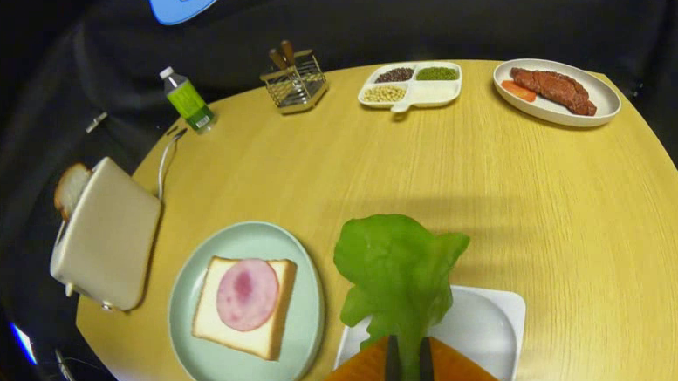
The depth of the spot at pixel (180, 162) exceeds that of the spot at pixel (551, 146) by 31.0 cm.
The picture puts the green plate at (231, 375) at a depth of 22.0 cm.
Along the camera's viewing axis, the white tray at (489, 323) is 17.5 cm out.
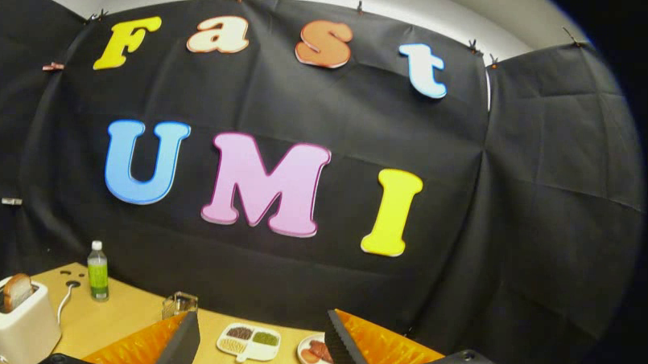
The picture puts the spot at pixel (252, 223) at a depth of 74.6 cm.
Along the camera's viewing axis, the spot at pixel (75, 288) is 48.1 cm out.
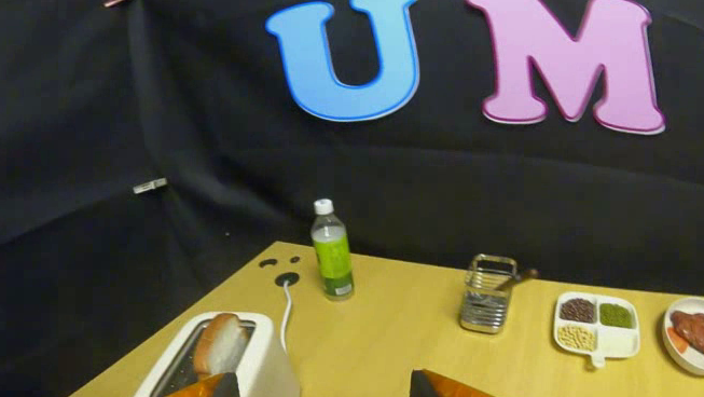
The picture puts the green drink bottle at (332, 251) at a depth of 62.5 cm.
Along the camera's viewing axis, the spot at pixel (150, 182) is 93.7 cm out.
